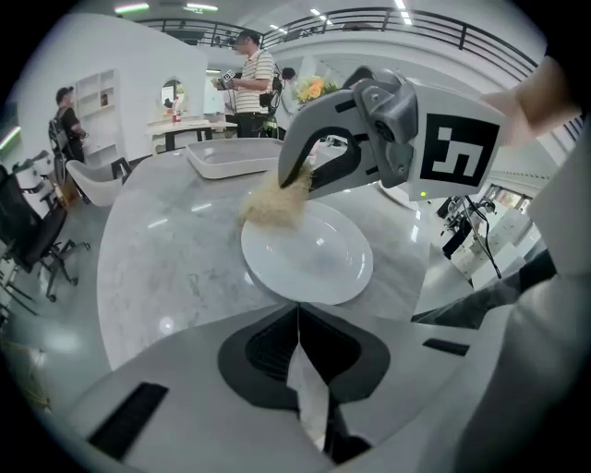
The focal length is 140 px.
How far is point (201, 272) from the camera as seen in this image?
10.4 cm

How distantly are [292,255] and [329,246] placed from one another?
4.7 cm

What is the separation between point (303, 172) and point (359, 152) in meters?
0.056

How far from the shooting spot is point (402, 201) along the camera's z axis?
332 millimetres

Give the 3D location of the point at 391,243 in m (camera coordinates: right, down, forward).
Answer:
(0.156, 0.013, 0.203)

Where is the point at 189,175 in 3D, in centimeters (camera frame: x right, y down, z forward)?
(-20.4, -11.5, 21.5)

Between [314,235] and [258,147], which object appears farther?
[258,147]

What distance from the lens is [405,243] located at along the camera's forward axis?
0.702 ft

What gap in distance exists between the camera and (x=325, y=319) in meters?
0.075

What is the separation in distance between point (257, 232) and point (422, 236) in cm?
34.5

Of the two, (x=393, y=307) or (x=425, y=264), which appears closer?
(x=393, y=307)

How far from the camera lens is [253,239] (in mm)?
136

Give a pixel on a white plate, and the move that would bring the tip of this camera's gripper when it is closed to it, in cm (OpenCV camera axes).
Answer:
[313, 253], offset (0.9, -3.4, 3.5)

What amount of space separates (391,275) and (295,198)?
149 mm

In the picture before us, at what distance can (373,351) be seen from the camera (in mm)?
43

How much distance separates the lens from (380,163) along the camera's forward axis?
110 mm

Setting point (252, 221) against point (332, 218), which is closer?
point (252, 221)

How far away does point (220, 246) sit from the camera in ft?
0.420

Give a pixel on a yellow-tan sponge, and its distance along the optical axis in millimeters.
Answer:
(272, 205), 136 millimeters
